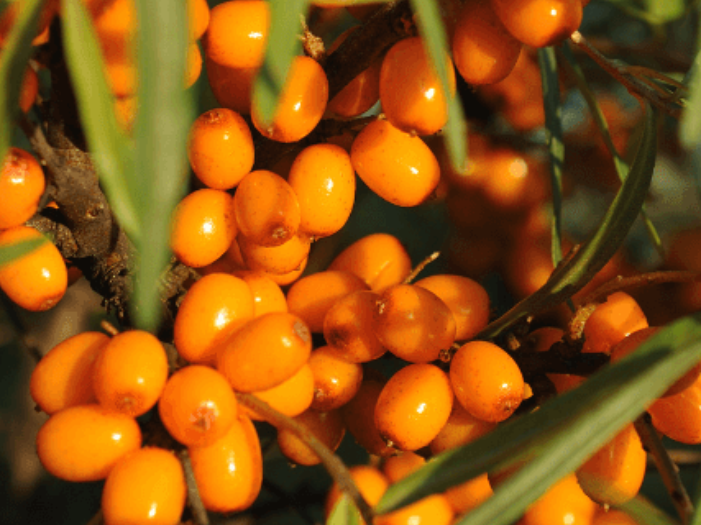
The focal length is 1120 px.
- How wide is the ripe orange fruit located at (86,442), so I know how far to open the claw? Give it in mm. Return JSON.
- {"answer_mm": 8}
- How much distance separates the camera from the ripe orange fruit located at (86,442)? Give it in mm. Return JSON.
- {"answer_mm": 110}
